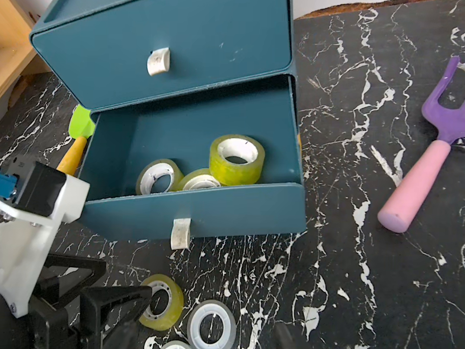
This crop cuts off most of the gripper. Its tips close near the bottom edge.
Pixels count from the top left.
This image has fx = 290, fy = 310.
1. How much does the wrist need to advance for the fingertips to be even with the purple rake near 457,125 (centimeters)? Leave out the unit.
23.1
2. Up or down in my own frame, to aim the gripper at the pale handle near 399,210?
down
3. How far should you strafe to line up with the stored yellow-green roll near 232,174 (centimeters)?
1.9 right
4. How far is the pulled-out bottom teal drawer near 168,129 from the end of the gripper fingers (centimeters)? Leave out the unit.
24.8
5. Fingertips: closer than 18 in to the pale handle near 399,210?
Yes
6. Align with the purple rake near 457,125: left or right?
right
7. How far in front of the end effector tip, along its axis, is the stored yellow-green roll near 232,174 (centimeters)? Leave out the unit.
14.8
